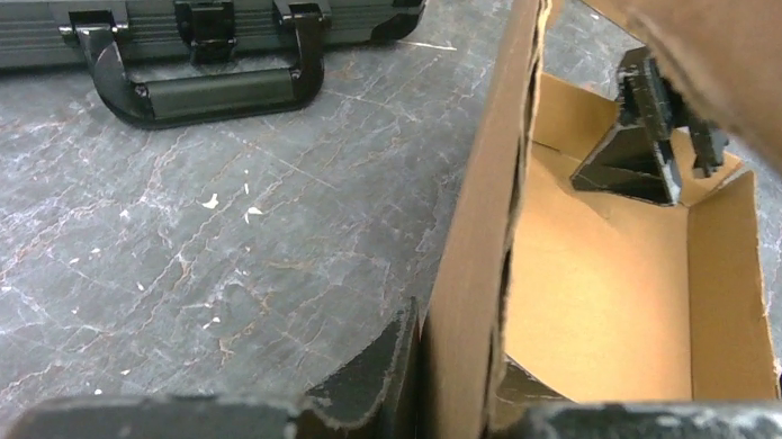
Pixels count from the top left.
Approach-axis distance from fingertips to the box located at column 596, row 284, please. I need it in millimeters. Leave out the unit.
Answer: 115
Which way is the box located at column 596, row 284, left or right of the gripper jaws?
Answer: right
